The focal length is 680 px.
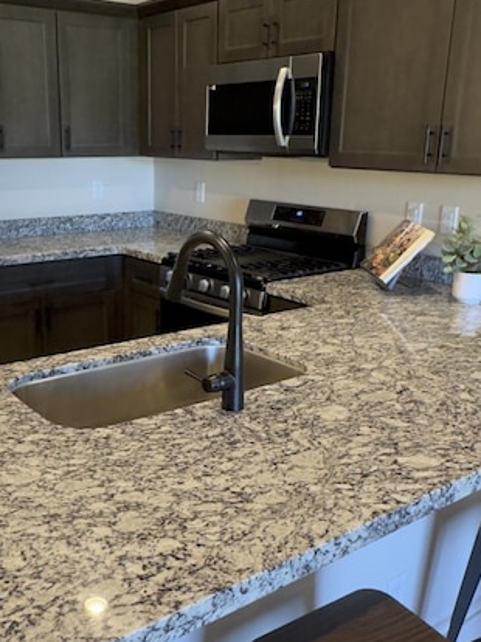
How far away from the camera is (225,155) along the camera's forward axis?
3.46 m

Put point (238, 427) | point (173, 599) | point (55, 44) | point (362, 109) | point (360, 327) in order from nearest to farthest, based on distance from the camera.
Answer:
point (173, 599) < point (238, 427) < point (360, 327) < point (362, 109) < point (55, 44)

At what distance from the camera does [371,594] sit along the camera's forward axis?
139cm

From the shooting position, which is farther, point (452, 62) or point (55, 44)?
point (55, 44)

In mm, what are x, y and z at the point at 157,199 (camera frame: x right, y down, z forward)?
(-542, -776, 4342)

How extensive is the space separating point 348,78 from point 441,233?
2.37ft

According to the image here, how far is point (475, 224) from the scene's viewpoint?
2.77 m

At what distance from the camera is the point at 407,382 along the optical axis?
5.61ft

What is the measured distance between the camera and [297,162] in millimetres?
3416

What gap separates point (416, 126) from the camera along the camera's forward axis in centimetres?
254

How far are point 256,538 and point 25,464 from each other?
1.50ft

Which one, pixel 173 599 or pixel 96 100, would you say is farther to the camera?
pixel 96 100

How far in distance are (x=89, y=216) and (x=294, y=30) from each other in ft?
5.70

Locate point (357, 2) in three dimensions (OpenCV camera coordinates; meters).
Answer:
(0.43, -1.20, 2.66)

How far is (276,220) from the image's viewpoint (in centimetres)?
347

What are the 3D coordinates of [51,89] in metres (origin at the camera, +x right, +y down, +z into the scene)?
(-1.00, -1.22, 3.53)

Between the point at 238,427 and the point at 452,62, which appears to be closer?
the point at 238,427

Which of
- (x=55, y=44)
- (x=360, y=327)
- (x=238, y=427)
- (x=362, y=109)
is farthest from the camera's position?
(x=55, y=44)

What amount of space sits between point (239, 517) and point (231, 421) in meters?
0.38

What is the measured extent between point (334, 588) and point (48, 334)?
223 cm

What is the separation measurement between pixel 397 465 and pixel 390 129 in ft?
5.57

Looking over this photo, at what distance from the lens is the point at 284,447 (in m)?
1.32

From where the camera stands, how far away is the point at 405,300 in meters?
2.61
